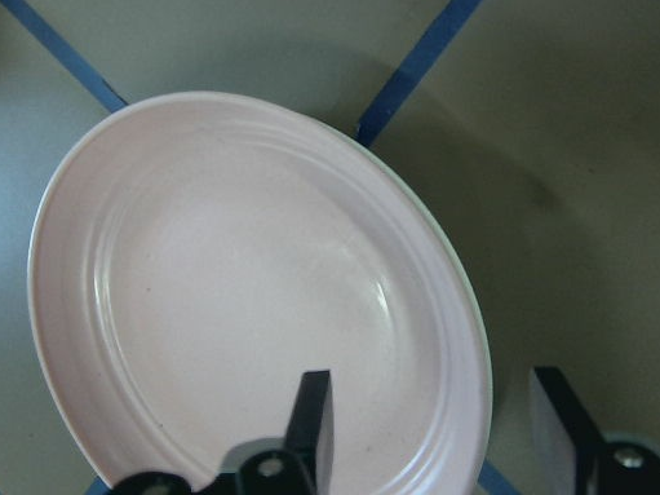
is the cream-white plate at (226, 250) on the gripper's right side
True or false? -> False.
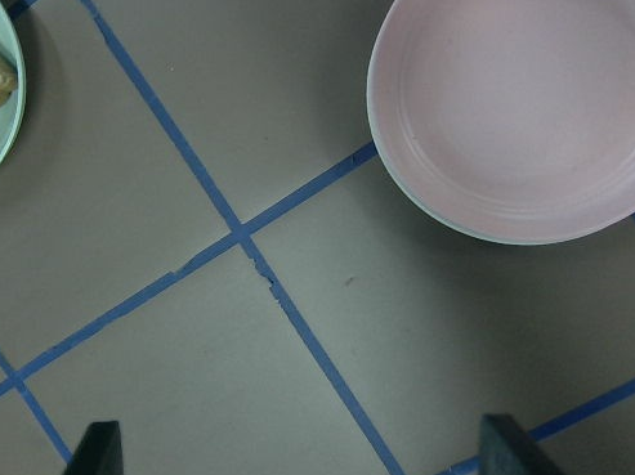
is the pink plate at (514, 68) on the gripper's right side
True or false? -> True.
